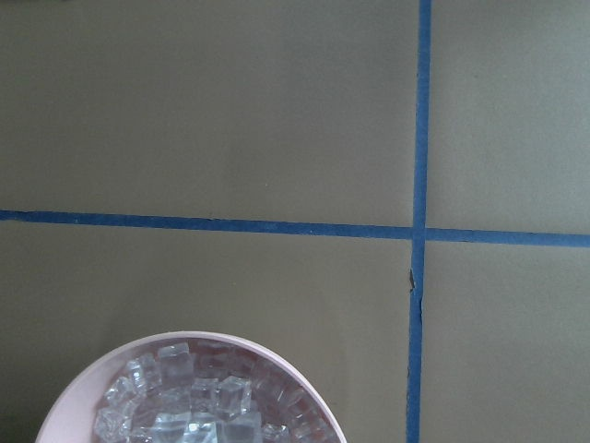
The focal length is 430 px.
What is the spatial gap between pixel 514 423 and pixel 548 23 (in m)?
0.33

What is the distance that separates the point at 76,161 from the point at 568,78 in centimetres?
42.3

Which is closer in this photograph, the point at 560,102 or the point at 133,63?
the point at 560,102

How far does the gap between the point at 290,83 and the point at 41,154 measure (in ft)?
0.75

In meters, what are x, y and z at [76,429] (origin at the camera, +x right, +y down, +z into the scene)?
(-0.150, 0.144, 0.291)

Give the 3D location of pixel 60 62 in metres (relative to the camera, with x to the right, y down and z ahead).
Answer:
(-0.210, -0.141, 0.379)

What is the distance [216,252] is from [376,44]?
223 millimetres

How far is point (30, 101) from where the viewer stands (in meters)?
0.38

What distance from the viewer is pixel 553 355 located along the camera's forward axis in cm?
33.8

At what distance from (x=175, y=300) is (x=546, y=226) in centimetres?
31.1

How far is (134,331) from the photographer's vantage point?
359 mm

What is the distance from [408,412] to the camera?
34.2 centimetres

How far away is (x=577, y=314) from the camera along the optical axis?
0.34 m

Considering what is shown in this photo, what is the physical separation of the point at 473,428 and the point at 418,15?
0.34m

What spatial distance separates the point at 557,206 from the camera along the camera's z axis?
345 millimetres

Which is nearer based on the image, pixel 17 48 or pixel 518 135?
pixel 518 135

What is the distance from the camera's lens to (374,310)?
1.143 feet

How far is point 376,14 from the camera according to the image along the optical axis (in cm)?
36.5

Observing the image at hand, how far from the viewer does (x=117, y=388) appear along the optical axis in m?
0.30

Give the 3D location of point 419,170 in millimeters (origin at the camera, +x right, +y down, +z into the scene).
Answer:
(103, -41, 353)
